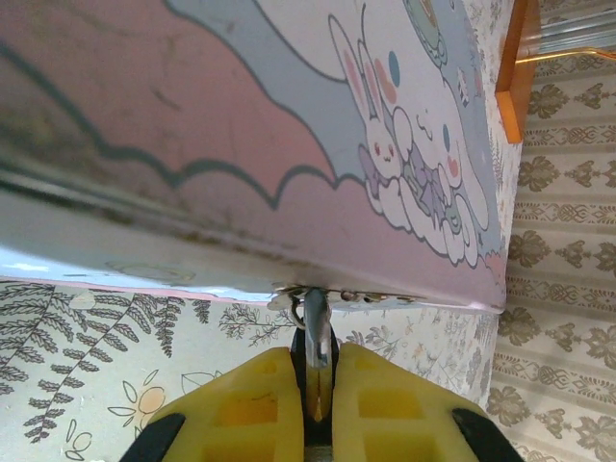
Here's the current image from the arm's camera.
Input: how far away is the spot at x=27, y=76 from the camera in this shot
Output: 0.029 metres
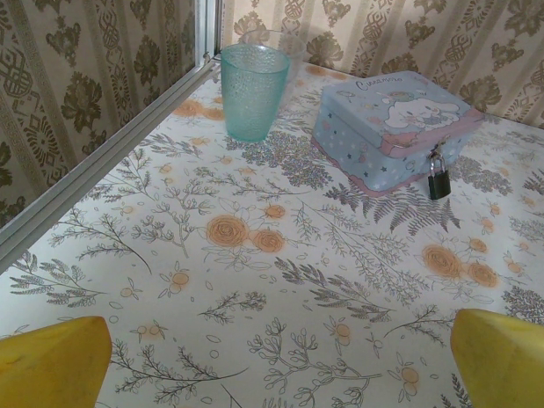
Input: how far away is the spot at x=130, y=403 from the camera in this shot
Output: 0.218 metres
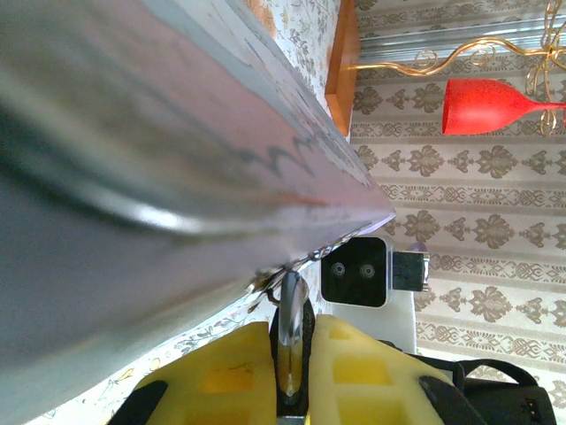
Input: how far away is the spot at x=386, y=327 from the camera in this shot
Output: 0.207 metres
